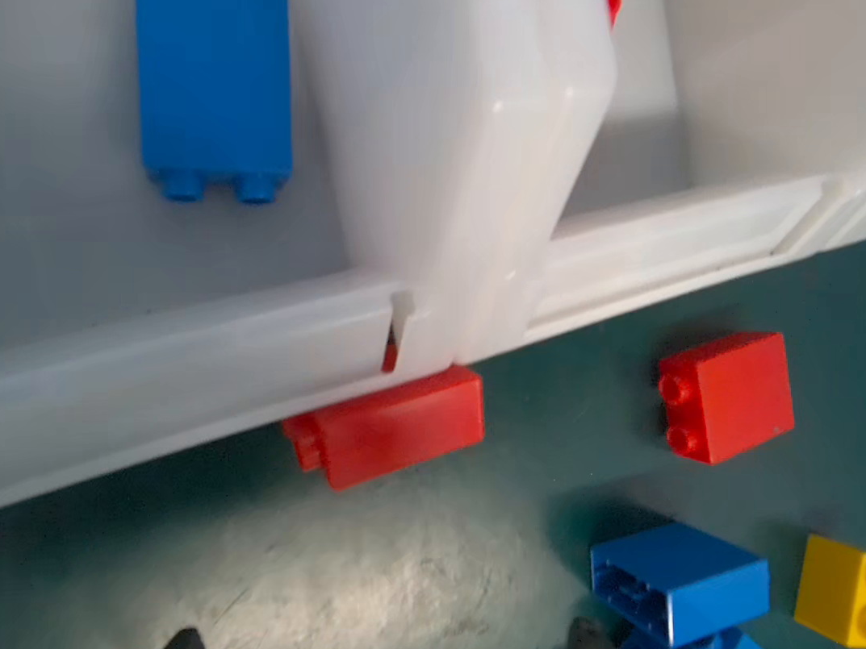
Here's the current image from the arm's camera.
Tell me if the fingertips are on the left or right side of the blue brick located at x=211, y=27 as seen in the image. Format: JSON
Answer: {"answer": "right"}
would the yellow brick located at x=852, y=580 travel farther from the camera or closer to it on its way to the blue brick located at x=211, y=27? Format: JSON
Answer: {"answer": "closer"}
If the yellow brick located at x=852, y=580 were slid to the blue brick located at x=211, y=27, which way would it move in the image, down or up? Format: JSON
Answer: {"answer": "up"}
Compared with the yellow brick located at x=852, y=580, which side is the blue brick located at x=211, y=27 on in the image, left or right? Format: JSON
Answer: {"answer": "left"}
